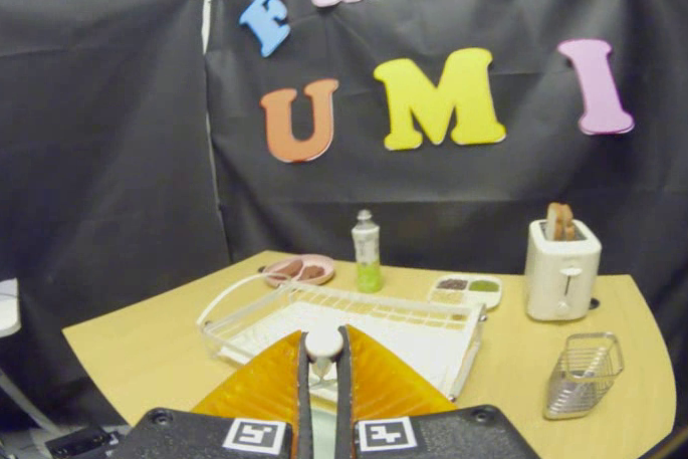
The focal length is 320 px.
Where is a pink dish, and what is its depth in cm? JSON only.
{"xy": [297, 270], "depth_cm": 84.9}
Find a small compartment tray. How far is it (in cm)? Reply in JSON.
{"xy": [468, 289], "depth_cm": 67.7}
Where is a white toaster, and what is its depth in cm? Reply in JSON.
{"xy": [561, 269], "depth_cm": 43.5}
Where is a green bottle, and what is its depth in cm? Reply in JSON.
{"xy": [366, 251], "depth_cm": 72.3}
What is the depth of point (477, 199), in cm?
81.6
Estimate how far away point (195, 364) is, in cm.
43.5
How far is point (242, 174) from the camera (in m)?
1.21
